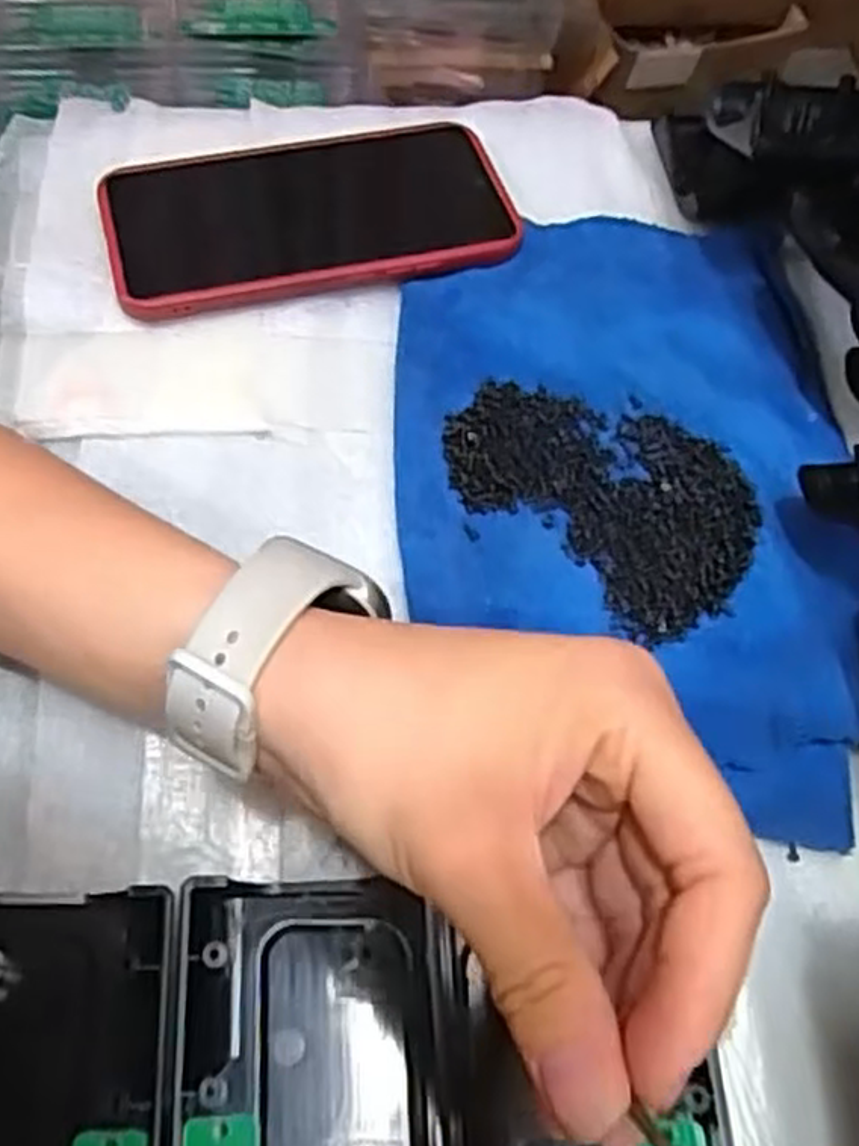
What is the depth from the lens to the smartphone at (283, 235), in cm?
42.5
